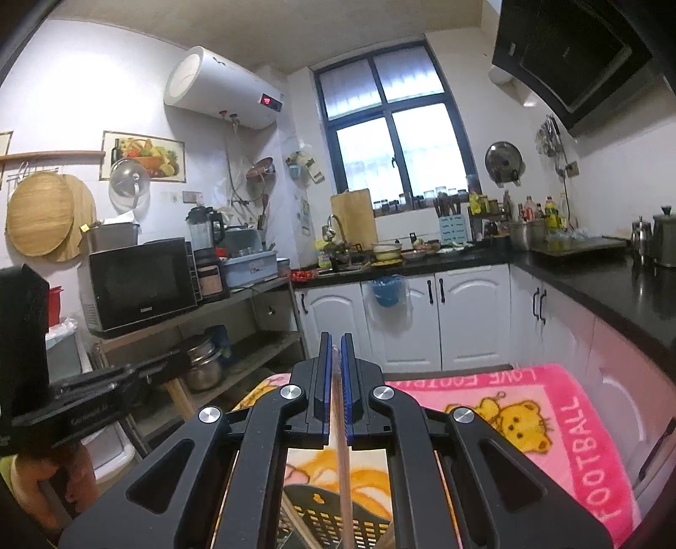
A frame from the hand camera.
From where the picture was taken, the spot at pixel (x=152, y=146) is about 3.5 feet away.
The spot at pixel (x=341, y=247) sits 5.9 feet from the camera.
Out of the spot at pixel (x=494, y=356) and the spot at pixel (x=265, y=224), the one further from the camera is the spot at pixel (x=265, y=224).
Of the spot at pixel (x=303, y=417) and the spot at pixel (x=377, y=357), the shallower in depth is the spot at pixel (x=303, y=417).
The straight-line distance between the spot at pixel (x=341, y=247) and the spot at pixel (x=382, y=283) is 2.0 feet.
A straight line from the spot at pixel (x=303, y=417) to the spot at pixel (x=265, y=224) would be 6.3 feet long.
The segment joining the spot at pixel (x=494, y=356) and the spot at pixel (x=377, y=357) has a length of 2.3 feet.
